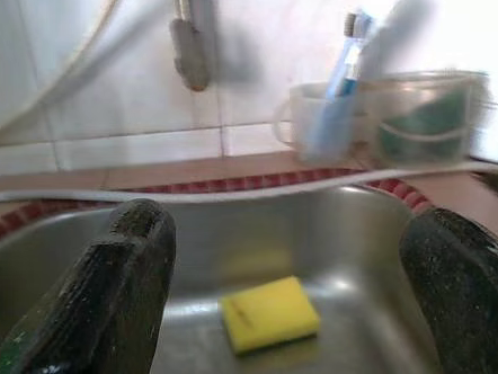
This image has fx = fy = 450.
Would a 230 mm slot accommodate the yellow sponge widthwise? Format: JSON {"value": true}
